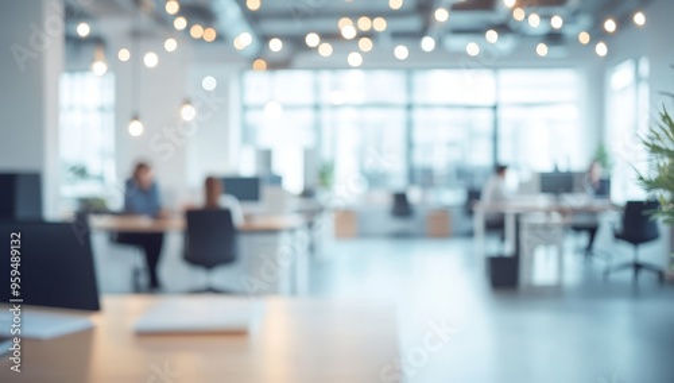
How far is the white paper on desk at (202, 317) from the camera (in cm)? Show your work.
Opposite edges: (137, 319), (254, 319)
Actual span ≈ 33.7 cm
Apparent span = 254 - 137 = 117 px
Focal length ≈ 700 px
Depth = focal length × actual span / apparent span = 700 × 33.7 / 117 = 201.6 cm
